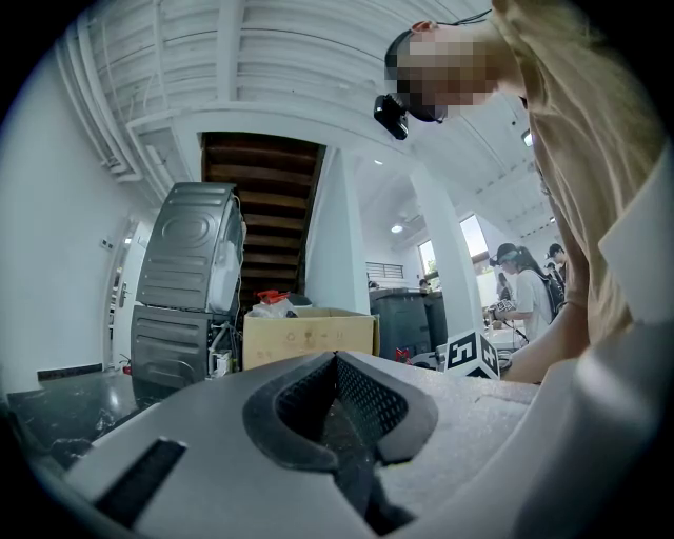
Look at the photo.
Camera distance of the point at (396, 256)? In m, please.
6.12 m
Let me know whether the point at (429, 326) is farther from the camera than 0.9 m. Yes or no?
Yes
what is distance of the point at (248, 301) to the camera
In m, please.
2.38 m
